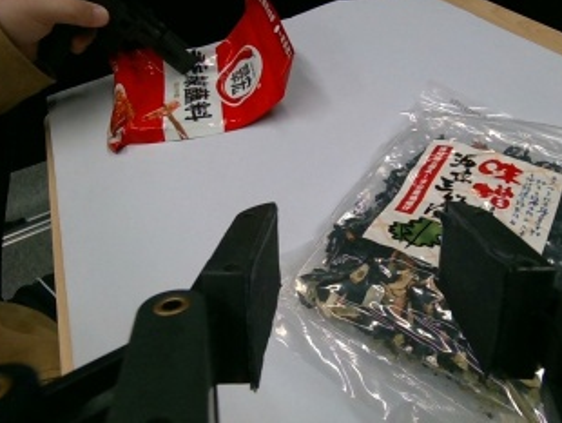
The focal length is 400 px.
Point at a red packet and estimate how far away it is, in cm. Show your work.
Location: (171, 106)
Edge pixels: (109, 127), (287, 34)
Apparent size = sqrt((287 - 109)^2 + (127 - 34)^2) = 201 px
Actual size ≈ 19.7 cm
Distance from the camera = focal length * actual size / apparent size = 400 * 19.7 / 201 = 39.2 cm
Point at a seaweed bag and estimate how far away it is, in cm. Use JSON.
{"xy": [559, 180], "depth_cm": 27.4}
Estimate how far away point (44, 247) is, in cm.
117.3
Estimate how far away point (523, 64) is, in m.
0.41
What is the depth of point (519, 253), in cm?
7.4
